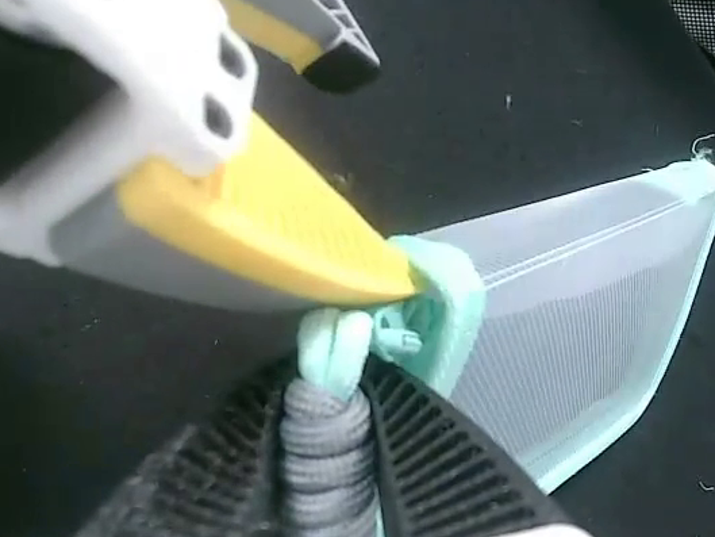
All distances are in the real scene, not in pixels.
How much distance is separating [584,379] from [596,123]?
17.2cm

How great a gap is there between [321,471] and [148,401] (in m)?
0.141

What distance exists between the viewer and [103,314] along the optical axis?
9.13 inches

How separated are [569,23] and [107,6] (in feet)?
1.255

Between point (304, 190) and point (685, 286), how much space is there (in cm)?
26.0

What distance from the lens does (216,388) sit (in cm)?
23.6

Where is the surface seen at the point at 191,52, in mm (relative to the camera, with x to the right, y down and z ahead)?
(-18, -23, 67)

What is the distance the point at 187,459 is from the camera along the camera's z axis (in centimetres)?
9.5

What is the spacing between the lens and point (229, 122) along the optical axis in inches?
2.76

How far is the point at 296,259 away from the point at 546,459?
20.6 centimetres

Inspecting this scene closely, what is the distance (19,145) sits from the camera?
0.212 feet

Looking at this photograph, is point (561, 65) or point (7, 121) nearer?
point (7, 121)

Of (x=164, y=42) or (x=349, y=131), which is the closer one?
(x=164, y=42)

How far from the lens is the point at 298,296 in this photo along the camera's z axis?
9.6 cm

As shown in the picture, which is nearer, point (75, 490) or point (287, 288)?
point (287, 288)

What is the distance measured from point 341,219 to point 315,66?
49 mm

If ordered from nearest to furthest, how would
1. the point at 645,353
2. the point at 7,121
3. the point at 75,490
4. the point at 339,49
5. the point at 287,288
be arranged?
the point at 7,121 → the point at 287,288 → the point at 339,49 → the point at 75,490 → the point at 645,353

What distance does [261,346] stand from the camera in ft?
0.815

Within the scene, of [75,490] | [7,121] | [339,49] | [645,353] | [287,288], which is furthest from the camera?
[645,353]

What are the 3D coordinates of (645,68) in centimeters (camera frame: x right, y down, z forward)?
(18.5, -12.9, 39.5)

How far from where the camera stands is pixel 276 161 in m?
0.093

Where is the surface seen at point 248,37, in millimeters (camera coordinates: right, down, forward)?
(-23, -48, 129)

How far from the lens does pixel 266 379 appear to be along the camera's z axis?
0.117 m
